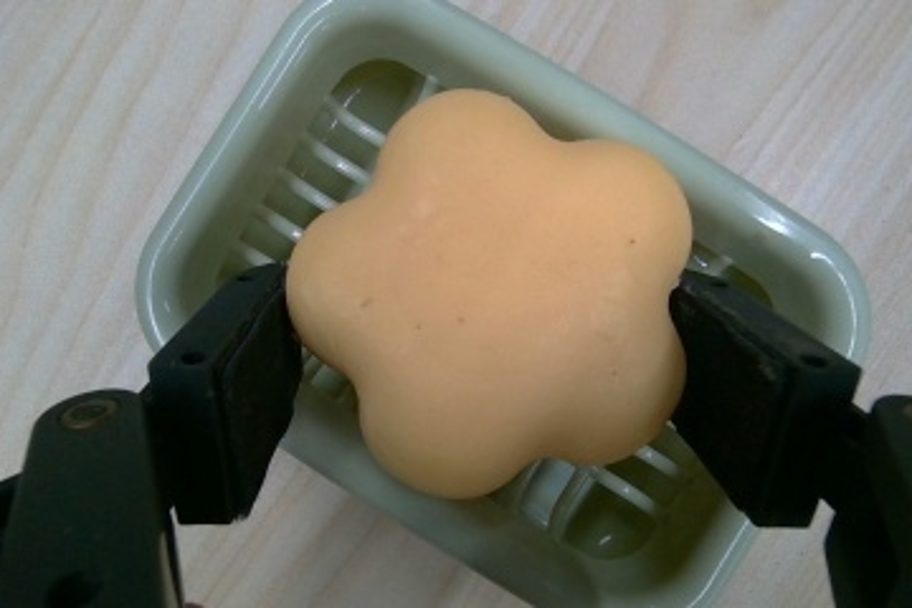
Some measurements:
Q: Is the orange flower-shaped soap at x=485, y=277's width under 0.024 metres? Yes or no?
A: no
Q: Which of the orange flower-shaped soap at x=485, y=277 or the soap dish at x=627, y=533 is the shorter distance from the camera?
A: the orange flower-shaped soap
